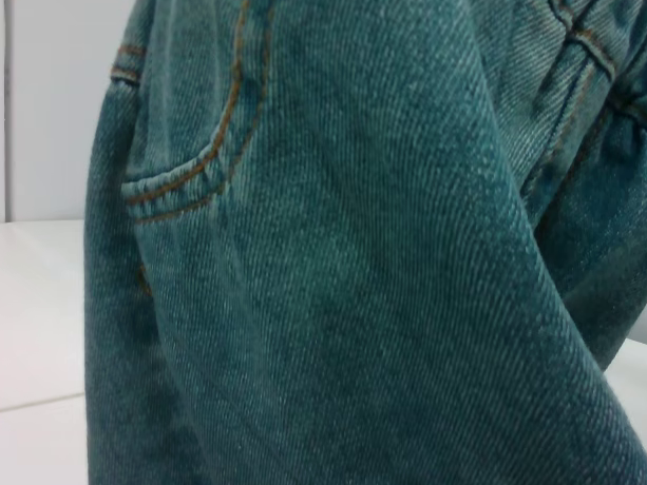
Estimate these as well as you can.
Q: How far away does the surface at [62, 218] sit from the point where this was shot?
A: About 0.957 m.
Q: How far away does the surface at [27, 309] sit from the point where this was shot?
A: About 0.563 m.
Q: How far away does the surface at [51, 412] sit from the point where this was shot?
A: About 0.382 m.
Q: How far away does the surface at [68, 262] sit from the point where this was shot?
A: About 0.738 m.
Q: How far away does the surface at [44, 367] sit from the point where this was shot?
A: About 0.444 m.
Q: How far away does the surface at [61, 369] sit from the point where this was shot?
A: About 0.445 m.
